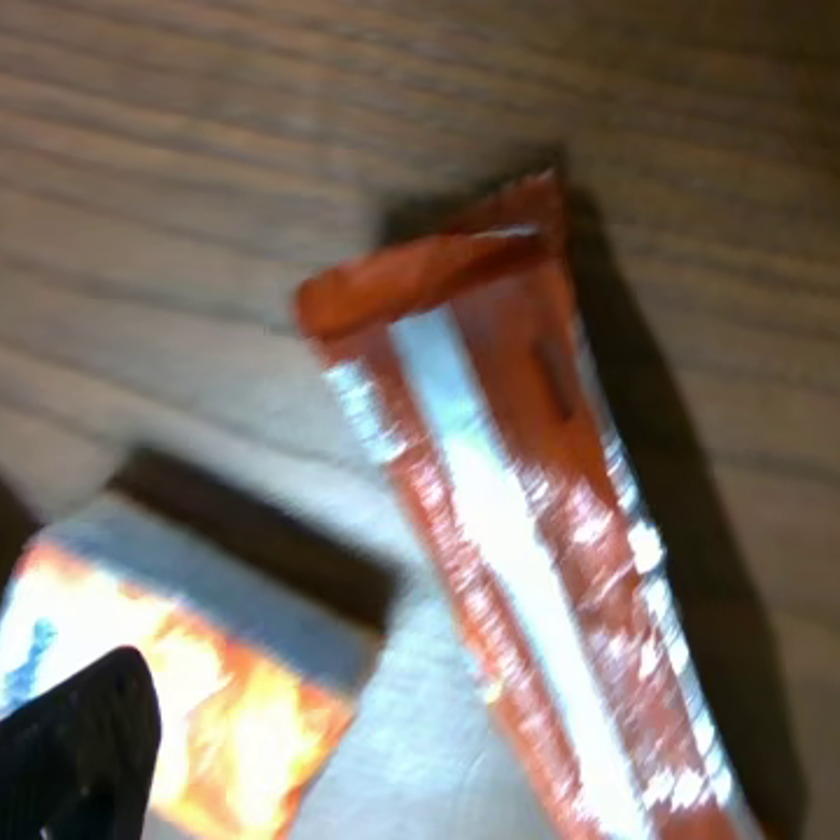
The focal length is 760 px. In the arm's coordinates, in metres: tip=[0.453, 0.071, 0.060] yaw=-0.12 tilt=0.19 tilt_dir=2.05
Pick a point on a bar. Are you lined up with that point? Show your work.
Bar: at (516, 507)
Where the gripper would land: (507, 550)
Gap right in the picture ~ 0.001 m
Gap up in the picture ~ 0.008 m
Picture right, in the arm's axes = (cos(yaw), sin(yaw)) = (cos(-0.12), sin(-0.12)) = (0.993, -0.120)
Picture up, in the arm's axes = (-sin(yaw), cos(yaw)) = (0.120, 0.993)
Move = gap right * picture right + gap up * picture up = 0.001 * (0.993, -0.120) + 0.008 * (0.120, 0.993) = (0.002, 0.008) m
New position = tip + move = (0.453, 0.071) + (0.002, 0.008) = (0.455, 0.079) m
Length of the move = sqrt(0.002**2 + 0.008**2) = 0.008 m
Lined up (within 0.02 m)? 0.008 < 0.02, so yes
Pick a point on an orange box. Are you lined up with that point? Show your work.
Orange box: at (173, 631)
Where the gripper would land: (507, 550)
Gap right in the picture ~ -0.068 m
Gap up in the picture ~ -0.023 m
Picture right, in the arm's axes = (cos(yaw), sin(yaw)) = (cos(-0.12), sin(-0.12)) = (0.993, -0.120)
Picture up, in the arm's axes = (-sin(yaw), cos(yaw)) = (0.120, 0.993)
Move = gap right * picture right + gap up * picture up = -0.068 * (0.993, -0.120) + (-0.023) * (0.120, 0.993) = (-0.070, -0.015) m
New position = tip + move = (0.453, 0.071) + (-0.070, -0.015) = (0.383, 0.056) m
Length of the move = sqrt((-0.070)**2 + (-0.015)**2) = 0.072 m
Lined up (within 0.02 m)? 0.072 >= 0.02, so no
